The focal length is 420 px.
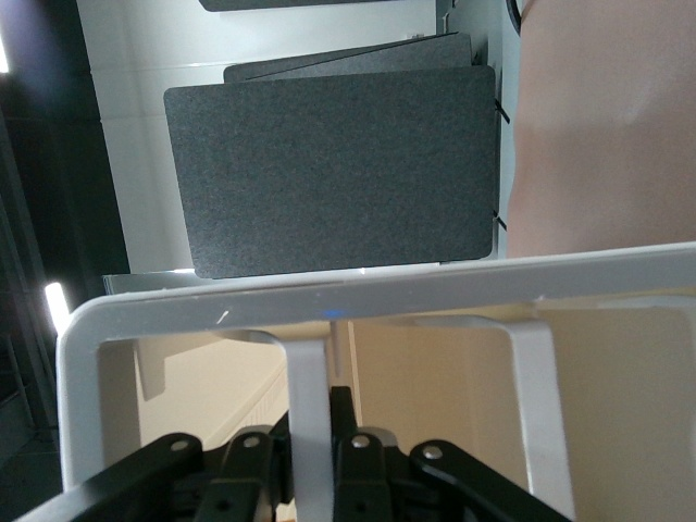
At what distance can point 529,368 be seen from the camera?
12.5cm

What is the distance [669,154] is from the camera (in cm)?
26.9

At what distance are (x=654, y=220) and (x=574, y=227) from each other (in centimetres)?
10.4

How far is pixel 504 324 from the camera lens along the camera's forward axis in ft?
0.41

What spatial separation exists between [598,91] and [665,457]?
284 millimetres

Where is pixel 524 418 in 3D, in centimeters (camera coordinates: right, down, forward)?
(5.2, 4.5, 12.5)

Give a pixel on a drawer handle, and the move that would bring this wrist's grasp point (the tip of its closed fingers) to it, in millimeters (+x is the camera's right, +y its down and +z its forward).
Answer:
[307, 393], offset (-2, -26, -46)

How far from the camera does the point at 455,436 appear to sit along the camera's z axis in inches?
9.10

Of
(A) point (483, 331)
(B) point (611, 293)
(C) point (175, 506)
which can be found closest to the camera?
(C) point (175, 506)

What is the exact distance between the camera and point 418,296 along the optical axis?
0.381 ft

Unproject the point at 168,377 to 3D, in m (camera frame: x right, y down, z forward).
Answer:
(-0.066, 0.041, 0.152)

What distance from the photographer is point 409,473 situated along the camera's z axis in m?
0.11

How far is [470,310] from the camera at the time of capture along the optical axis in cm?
12.3

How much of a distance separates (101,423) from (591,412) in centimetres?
19.7

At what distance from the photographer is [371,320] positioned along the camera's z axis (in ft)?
0.39

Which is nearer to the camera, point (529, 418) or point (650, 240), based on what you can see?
point (529, 418)

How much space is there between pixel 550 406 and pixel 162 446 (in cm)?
11.1

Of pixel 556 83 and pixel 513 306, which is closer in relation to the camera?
pixel 513 306
